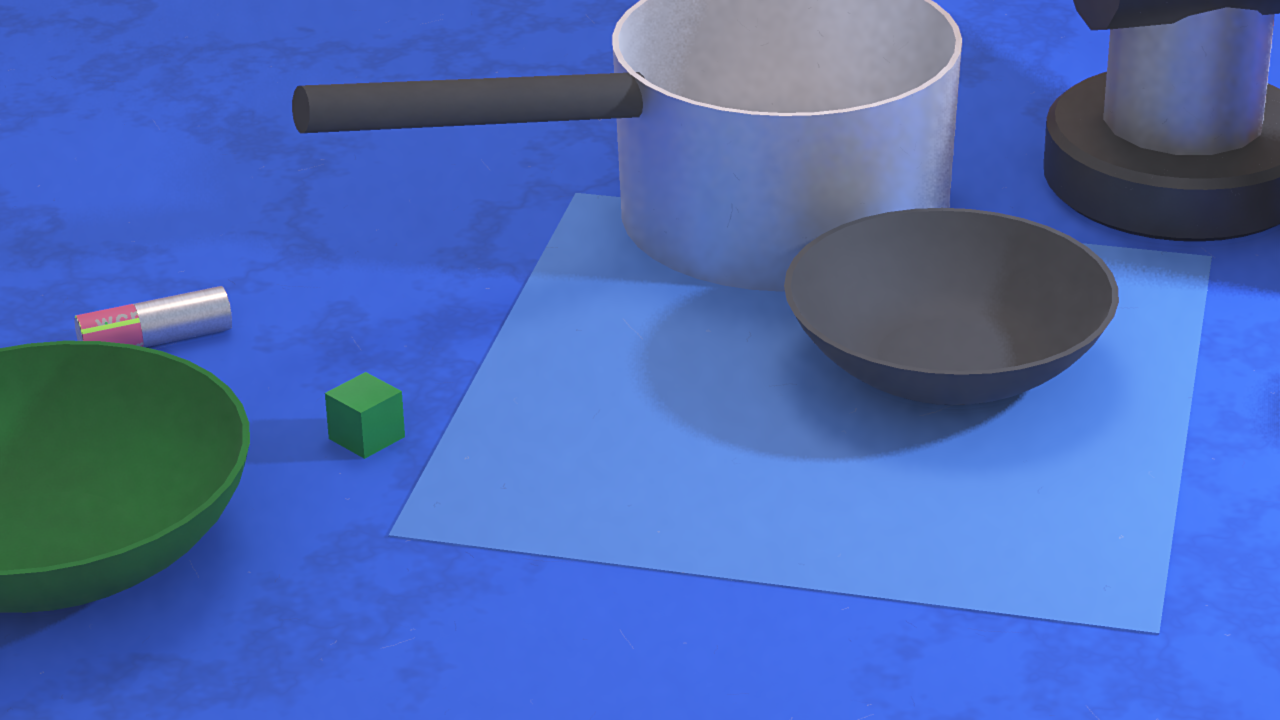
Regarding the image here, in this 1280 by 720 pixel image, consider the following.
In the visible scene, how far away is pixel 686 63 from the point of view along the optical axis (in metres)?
1.464

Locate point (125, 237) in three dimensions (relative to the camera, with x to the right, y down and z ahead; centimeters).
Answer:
(-25.7, -6.1, 142.3)

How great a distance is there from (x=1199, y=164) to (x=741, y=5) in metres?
0.247

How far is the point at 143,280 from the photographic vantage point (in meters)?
1.386

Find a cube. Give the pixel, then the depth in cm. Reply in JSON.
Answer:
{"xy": [365, 415], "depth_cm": 123.8}

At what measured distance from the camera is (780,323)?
4.394ft

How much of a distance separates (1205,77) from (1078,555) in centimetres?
31.5

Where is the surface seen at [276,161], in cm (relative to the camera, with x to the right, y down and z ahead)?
(-19.0, -10.4, 149.1)

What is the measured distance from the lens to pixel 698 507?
3.969 feet

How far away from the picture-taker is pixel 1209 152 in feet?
4.608

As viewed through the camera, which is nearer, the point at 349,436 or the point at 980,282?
the point at 349,436

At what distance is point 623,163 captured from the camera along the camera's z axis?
1.396 m

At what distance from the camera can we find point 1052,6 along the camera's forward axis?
164.2 cm

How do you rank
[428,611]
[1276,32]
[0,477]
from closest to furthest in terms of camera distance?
[428,611] < [0,477] < [1276,32]

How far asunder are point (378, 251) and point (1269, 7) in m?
0.449

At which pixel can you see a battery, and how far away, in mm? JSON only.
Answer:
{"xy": [159, 319], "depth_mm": 1321}

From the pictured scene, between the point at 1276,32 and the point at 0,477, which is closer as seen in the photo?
the point at 0,477

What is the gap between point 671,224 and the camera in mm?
1371

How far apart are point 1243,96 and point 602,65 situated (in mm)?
370
